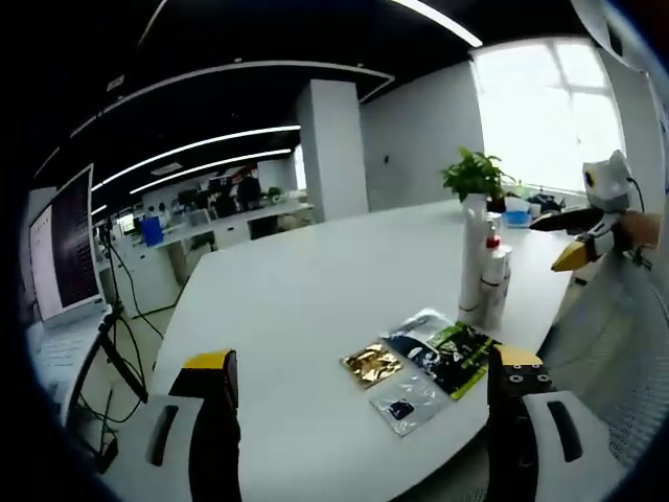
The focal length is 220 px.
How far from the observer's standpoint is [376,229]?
3.161 ft

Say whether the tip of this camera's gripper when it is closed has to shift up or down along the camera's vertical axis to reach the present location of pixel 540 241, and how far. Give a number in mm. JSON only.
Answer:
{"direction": "up", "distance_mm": 111}

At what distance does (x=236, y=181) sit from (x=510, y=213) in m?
4.85

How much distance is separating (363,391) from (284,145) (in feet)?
18.53

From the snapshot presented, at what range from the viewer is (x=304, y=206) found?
2.52 m

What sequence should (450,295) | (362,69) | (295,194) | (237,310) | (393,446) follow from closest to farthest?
(393,446) → (450,295) → (237,310) → (362,69) → (295,194)

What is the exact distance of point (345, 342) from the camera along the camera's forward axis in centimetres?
31.7

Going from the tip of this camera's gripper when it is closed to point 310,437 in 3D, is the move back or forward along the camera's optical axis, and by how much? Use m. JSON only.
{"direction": "forward", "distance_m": 0.044}

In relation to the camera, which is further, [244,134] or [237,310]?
[244,134]

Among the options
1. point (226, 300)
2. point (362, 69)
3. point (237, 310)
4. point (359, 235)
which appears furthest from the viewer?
point (362, 69)

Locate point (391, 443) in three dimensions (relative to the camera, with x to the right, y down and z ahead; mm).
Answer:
(34, 180, 156)

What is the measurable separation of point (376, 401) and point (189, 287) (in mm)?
665

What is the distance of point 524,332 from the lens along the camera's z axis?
25.7 cm

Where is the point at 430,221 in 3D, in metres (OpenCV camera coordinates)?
(0.361, -0.177, 1.035)

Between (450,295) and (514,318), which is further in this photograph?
(450,295)

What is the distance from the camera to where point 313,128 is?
2490mm

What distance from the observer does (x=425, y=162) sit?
2.71 meters

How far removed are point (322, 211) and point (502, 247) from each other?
9.020ft

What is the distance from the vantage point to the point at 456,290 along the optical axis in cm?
41.0

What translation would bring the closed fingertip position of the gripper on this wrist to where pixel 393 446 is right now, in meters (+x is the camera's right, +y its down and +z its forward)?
(0.038, 0.131, 0.029)

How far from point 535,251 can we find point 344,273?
23.53 inches

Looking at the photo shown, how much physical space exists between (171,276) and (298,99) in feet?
9.73

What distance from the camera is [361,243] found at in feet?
2.58

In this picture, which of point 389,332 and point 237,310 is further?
point 237,310

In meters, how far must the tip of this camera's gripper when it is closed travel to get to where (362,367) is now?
0.17

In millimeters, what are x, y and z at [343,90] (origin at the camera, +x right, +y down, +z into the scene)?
(-180, -2304, 2428)

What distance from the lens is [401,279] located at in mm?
486
